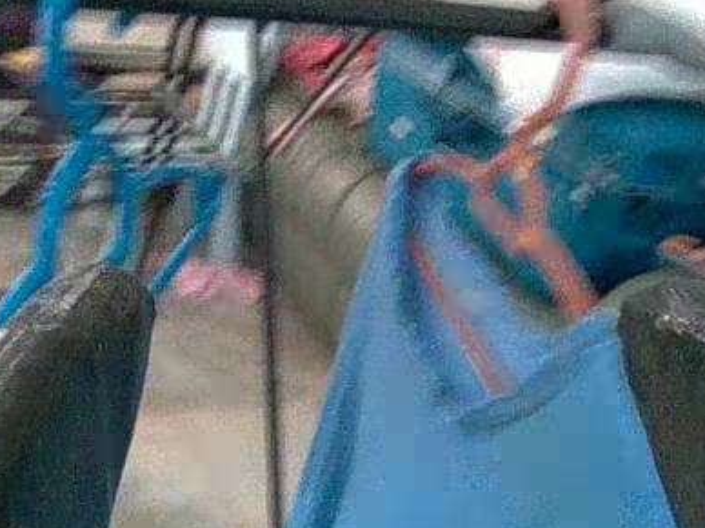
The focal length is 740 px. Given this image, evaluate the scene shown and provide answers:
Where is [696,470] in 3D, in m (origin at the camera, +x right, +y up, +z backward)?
(0.040, -0.024, -0.085)

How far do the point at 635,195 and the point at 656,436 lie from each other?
838 mm

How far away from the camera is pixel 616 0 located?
0.357m

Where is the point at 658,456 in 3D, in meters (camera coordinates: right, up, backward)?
(0.039, -0.025, -0.095)

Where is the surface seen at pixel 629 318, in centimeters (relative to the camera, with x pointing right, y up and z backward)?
(3.7, -0.7, -9.8)

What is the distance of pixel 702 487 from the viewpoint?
84mm

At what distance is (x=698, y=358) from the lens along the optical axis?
8.3cm

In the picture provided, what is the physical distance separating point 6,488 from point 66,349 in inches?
0.65

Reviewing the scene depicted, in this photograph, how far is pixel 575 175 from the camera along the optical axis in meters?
0.892

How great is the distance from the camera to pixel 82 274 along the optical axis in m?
0.090

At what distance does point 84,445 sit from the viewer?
3.01 inches

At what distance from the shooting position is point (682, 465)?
0.291 ft

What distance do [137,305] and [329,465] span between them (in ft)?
1.263

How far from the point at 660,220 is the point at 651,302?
858mm

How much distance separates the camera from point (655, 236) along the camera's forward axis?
88.9 centimetres

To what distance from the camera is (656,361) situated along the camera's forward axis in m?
0.093
